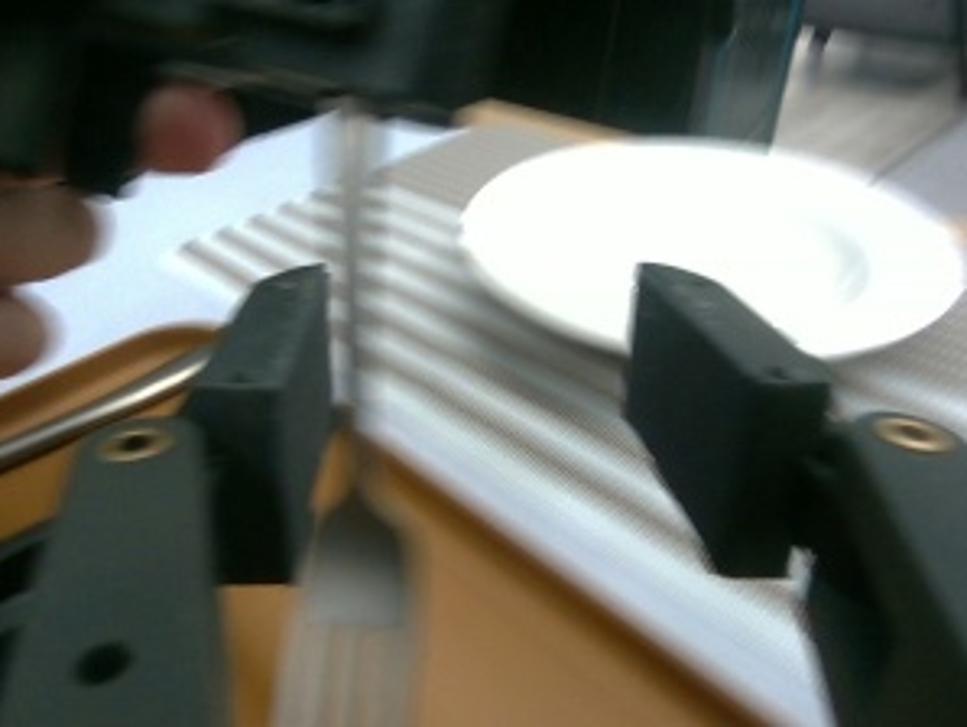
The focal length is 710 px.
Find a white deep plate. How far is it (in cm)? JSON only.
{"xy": [835, 254], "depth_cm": 32.9}
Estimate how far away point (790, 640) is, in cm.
19.3
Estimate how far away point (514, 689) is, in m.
0.181
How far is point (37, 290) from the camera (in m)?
0.373
